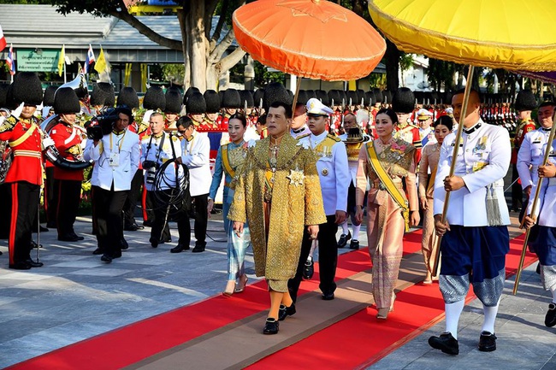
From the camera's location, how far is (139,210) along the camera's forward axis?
52.9 ft

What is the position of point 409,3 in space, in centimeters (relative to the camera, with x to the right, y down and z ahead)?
(81, -112, 590)

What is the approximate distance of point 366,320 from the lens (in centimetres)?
805

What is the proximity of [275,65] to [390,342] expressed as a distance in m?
2.28

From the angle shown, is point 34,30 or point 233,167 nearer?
point 233,167

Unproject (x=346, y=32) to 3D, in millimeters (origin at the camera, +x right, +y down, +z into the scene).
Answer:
(529, -1184, 7430)

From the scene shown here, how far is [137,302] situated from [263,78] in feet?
163

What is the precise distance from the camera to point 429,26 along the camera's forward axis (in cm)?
575

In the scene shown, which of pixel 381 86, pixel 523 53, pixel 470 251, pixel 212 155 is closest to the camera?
pixel 523 53

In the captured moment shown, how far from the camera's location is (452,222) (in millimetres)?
6906

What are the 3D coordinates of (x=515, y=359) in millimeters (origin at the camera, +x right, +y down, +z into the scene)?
(1679, 1234, 6758)

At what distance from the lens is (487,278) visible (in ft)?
22.7

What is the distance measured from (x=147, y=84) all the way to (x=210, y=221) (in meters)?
32.2

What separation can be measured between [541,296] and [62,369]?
481 centimetres

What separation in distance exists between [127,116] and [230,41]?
1602cm

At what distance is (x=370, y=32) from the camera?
766 cm

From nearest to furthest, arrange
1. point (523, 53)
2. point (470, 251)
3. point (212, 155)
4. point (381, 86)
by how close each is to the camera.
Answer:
point (523, 53) < point (470, 251) < point (212, 155) < point (381, 86)

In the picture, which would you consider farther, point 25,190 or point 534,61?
point 25,190

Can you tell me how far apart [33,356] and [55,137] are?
6551 mm

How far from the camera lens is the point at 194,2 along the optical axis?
25312mm

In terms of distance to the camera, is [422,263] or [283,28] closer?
[283,28]

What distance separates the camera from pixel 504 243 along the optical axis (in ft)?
22.7

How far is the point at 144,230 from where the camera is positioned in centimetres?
1400
